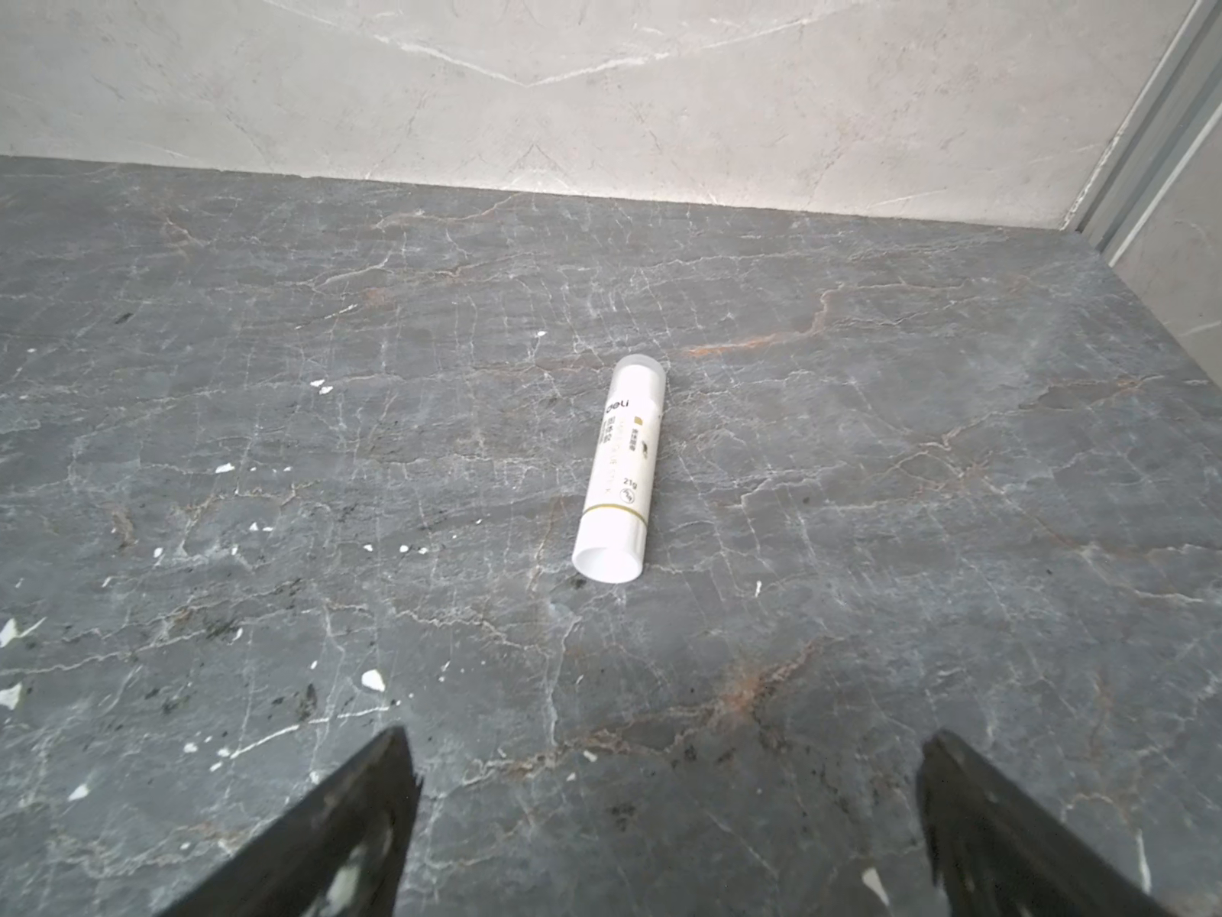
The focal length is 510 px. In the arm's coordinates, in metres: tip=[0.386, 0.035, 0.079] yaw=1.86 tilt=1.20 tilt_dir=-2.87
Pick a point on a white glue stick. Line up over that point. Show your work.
White glue stick: at (618, 498)
Where the gripper would land: (652, 826)
Error right in the picture ≈ -0.015 m
Error up in the picture ≈ 0.090 m
Picture right, in the arm's axes = (cos(yaw), sin(yaw)) = (cos(1.86), sin(1.86)) = (-0.285, 0.958)
Picture up, in the arm's axes = (-sin(yaw), cos(yaw)) = (-0.958, -0.285)
Move = error right * picture right + error up * picture up = -0.015 * (-0.285, 0.958) + 0.090 * (-0.958, -0.285) = (-0.082, -0.040) m
Goal = tip + move = (0.386, 0.035) + (-0.082, -0.040) = (0.304, -0.005) m
Length of the move = sqrt((-0.082)^2 + (-0.040)^2) = 0.091 m
Lined up before the move (within 0.02 m)? 0.091 >= 0.02, so no
